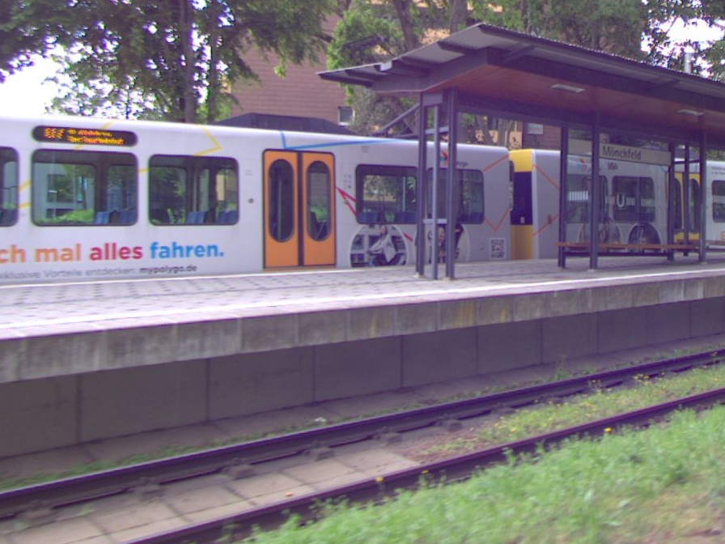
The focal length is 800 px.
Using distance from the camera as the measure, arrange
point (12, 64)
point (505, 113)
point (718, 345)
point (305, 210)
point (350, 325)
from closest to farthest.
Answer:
point (350, 325) → point (718, 345) → point (505, 113) → point (305, 210) → point (12, 64)

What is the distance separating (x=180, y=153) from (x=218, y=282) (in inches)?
115

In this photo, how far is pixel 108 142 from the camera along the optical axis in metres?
13.2

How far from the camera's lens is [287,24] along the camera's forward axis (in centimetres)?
2043

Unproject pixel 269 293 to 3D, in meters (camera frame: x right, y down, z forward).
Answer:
(-1.12, 0.24, 10.17)

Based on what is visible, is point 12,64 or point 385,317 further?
point 12,64

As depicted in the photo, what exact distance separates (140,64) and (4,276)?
368 inches

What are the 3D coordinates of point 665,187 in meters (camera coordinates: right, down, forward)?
(7.84, -2.06, 19.87)

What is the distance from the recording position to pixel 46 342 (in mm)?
6896

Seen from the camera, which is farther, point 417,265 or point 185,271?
point 417,265

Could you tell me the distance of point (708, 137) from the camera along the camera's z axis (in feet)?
51.5

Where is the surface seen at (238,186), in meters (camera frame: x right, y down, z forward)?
(-2.10, -1.42, 14.19)

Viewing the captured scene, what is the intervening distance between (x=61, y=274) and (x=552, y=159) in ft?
34.7

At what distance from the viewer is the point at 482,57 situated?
36.9ft

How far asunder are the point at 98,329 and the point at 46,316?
1.29 metres

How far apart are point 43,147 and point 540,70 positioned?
7.51 metres

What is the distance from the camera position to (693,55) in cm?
2962

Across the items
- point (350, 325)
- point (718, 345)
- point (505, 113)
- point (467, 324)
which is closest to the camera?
point (350, 325)

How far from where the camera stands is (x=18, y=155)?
12441mm

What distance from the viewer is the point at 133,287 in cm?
1121

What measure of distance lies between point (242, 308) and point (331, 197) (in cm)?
712

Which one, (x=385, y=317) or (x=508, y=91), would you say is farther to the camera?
(x=508, y=91)

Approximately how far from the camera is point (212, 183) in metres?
16.6
